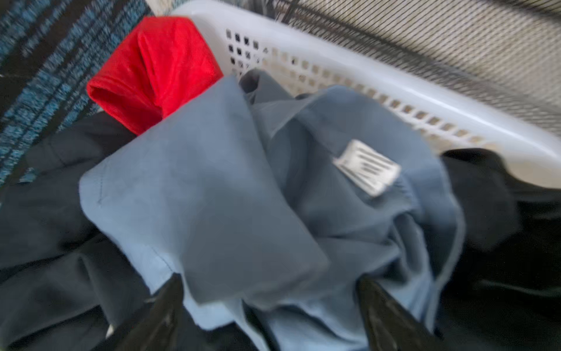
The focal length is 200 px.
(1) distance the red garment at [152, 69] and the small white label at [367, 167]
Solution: About 19.5 cm.
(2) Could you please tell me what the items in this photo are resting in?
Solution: A white perforated basket
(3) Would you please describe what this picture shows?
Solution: A slightly blurry close-up shows a crumpled blue-grey cloth item with a white tag, lying with black and red fabrics in a white perforated basket.
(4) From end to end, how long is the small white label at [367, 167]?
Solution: Around 2.7 cm long.
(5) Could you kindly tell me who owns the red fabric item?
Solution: I can't tell from the photo.
